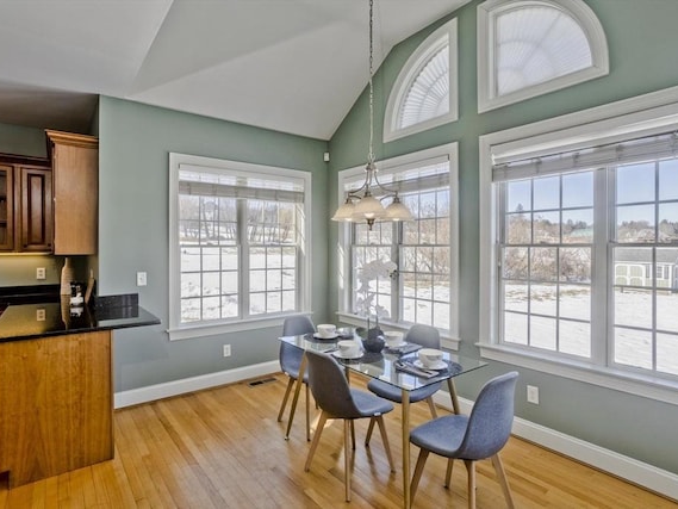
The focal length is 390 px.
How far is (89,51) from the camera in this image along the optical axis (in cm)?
275

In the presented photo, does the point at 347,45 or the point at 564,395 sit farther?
the point at 347,45

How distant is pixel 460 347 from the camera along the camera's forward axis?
11.0ft

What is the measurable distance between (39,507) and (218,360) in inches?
78.3

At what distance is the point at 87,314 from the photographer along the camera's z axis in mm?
3049

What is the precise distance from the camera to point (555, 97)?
2756 mm

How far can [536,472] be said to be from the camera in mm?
2525

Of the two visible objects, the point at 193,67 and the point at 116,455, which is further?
the point at 193,67

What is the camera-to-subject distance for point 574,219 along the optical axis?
9.06 ft

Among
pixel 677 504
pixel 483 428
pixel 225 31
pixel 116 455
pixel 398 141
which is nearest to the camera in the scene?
pixel 483 428

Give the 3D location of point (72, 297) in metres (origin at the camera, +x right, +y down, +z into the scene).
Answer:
(-2.49, 0.40, 3.56)

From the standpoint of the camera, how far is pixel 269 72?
3.74 meters

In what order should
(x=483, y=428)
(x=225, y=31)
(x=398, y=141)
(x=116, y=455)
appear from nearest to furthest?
(x=483, y=428)
(x=116, y=455)
(x=225, y=31)
(x=398, y=141)

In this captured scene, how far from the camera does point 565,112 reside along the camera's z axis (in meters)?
2.70

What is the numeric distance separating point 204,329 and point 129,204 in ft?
4.65

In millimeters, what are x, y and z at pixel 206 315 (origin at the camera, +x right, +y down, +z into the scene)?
(-1395, 639, 4046)

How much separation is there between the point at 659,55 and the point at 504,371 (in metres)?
2.30

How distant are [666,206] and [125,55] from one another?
378 centimetres

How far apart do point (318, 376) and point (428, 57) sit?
312 centimetres

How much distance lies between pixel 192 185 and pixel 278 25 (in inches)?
66.3

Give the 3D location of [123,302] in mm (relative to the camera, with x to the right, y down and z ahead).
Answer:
(-1959, 432, 3474)

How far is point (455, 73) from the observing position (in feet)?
11.0
